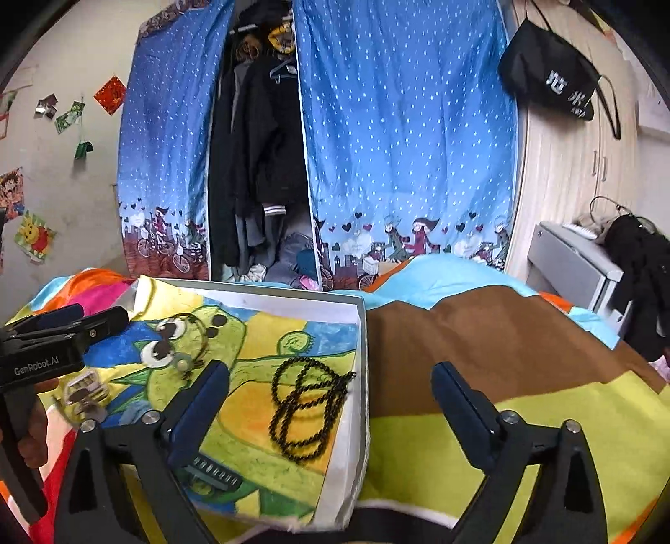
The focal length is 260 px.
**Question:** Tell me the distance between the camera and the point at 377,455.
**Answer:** About 0.180 meters.

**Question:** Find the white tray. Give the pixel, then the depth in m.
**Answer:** 354,419, 0.200 meters

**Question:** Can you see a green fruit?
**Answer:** no

